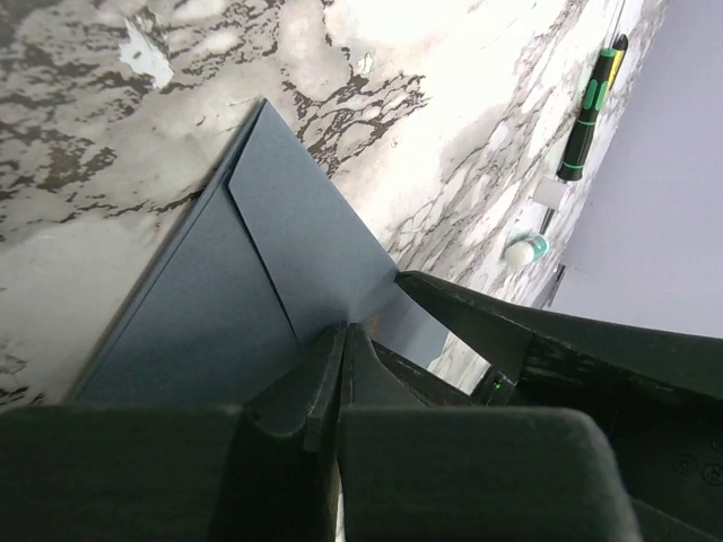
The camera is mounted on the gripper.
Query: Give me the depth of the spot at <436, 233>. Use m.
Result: Roughly 0.194 m
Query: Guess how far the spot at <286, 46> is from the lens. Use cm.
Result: Roughly 8.3 cm
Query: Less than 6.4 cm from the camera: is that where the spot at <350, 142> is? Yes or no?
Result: No
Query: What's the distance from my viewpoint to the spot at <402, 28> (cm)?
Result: Roughly 11.1 cm
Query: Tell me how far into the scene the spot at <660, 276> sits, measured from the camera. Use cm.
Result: Roughly 67.6 cm
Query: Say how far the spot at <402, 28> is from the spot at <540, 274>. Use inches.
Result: Roughly 20.9 in
